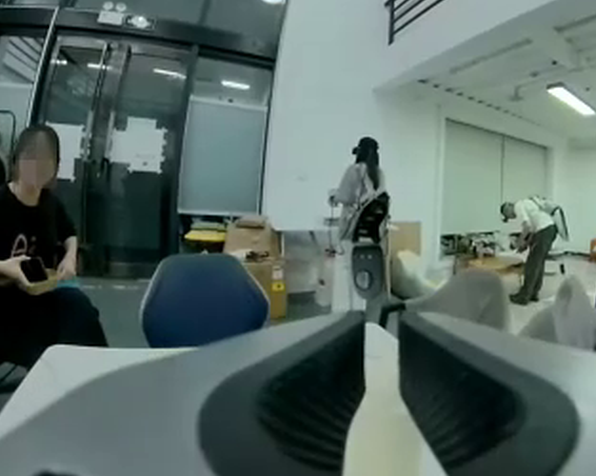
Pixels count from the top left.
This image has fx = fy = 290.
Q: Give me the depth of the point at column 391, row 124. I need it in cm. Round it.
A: around 314 cm
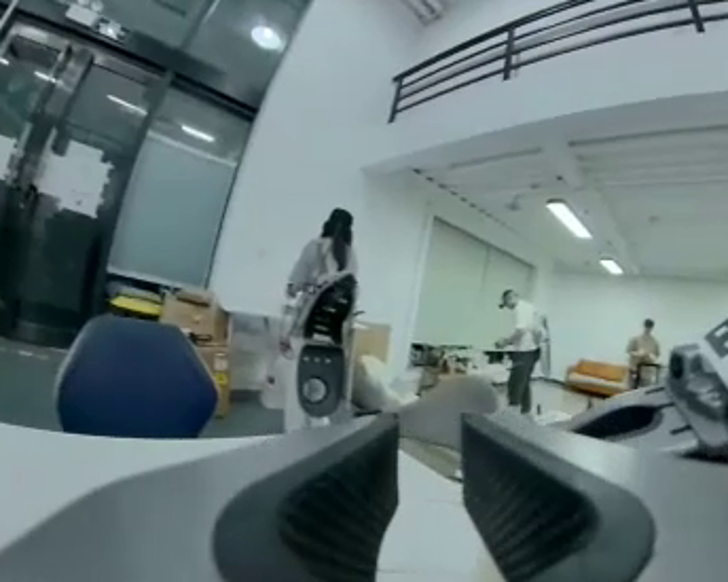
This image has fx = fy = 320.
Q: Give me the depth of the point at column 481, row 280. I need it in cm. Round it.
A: around 487 cm
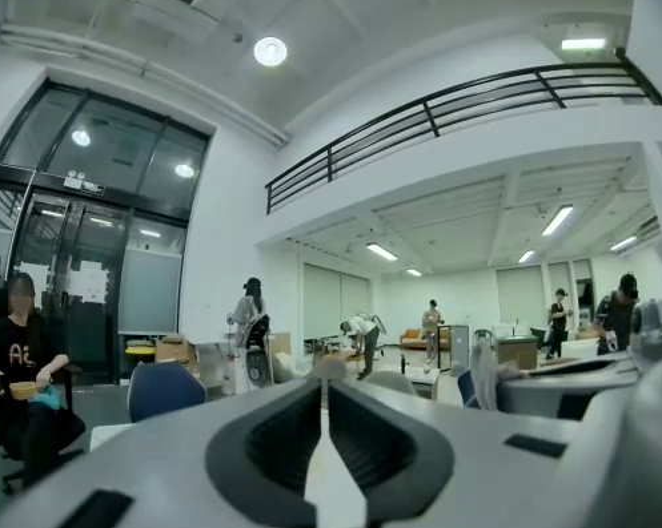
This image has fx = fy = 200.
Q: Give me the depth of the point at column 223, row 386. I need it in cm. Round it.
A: around 220 cm
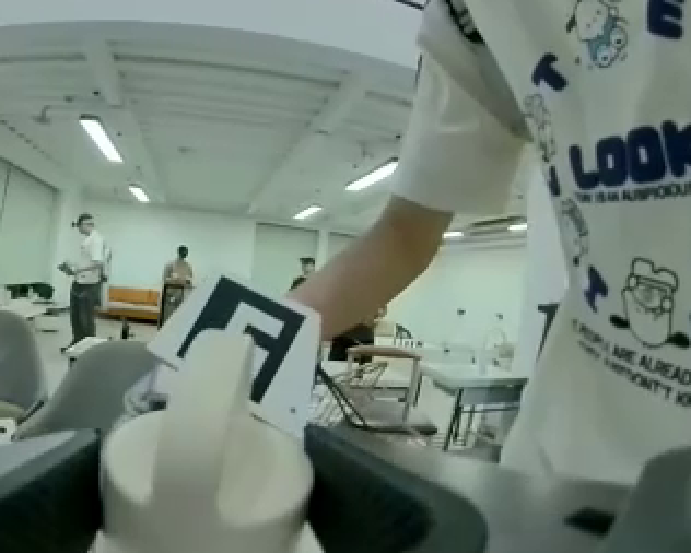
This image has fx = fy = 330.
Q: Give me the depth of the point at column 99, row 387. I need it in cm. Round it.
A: around 58 cm
